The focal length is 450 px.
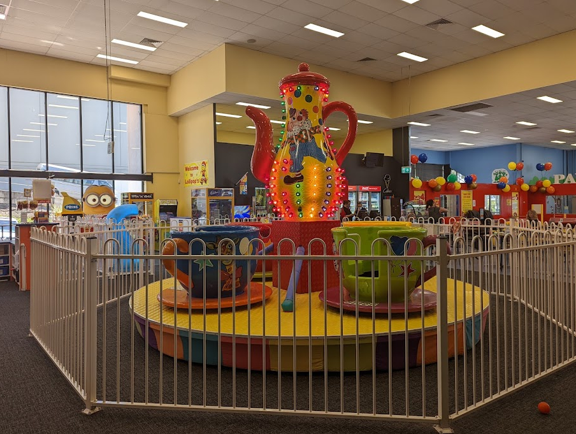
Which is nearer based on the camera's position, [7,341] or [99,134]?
[7,341]

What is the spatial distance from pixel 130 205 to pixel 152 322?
6518 mm

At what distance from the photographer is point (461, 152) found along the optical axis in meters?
24.7

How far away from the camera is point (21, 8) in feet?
29.3

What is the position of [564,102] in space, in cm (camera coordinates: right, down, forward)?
(796, -329, 1289)

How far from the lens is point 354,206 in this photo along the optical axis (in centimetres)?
1495

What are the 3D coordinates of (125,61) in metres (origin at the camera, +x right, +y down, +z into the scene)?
(-4.39, -4.19, 12.16)

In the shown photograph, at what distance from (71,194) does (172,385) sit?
34.9 ft

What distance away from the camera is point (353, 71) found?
13.2m

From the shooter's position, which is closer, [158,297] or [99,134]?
[158,297]

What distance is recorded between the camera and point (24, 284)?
312 inches

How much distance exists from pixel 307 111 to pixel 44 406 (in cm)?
420

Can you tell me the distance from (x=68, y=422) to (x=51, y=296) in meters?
1.48

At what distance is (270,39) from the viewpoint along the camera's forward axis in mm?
10675

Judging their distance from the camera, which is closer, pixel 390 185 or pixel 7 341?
pixel 7 341

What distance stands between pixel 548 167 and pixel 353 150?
11.1 metres

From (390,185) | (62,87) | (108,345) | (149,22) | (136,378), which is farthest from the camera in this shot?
(390,185)

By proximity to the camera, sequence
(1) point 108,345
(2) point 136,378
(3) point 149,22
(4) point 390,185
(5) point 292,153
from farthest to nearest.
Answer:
(4) point 390,185
(3) point 149,22
(5) point 292,153
(1) point 108,345
(2) point 136,378

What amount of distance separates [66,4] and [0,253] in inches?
202

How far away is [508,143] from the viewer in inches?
852

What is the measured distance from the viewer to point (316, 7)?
9011 millimetres

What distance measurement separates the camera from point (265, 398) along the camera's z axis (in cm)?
306

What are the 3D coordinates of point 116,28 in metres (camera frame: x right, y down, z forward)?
(-3.78, -4.17, 9.96)
